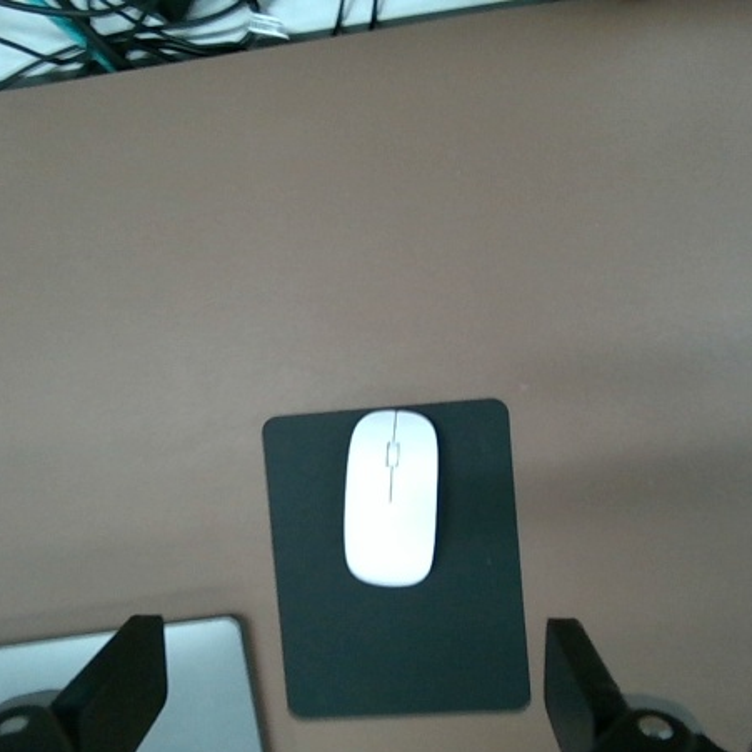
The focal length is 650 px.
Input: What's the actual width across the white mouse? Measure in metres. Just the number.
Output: 0.056
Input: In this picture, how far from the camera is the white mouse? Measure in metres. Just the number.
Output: 0.396
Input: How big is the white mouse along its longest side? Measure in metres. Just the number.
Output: 0.111
